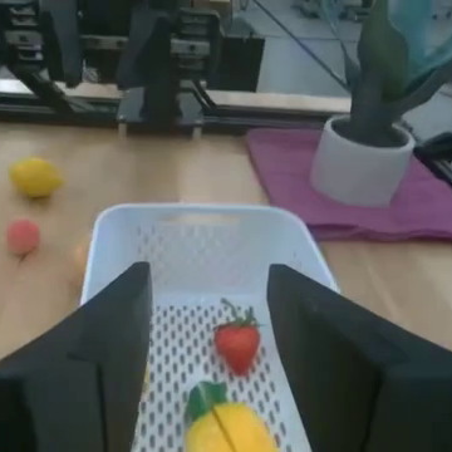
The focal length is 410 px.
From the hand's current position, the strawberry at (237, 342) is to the right.
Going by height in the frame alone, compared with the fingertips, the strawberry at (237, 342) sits lower.
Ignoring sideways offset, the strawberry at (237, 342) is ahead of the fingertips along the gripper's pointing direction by 14.1 centimeters.
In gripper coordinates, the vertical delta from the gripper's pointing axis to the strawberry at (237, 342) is 12.1 centimeters down.
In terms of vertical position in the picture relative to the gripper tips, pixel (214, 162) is further up.
